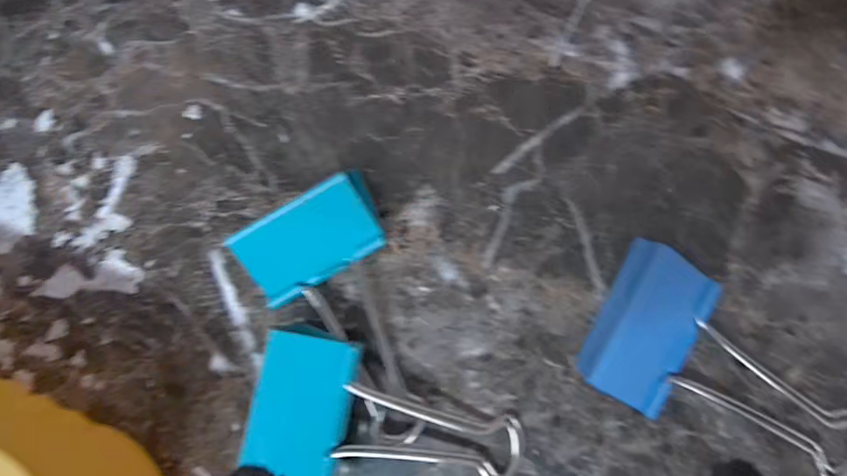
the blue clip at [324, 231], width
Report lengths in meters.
0.031
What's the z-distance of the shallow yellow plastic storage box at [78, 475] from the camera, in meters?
0.189
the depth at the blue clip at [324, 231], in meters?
0.222
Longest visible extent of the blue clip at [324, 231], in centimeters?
5.2
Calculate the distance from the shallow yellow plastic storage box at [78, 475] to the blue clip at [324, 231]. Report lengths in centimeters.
10.5
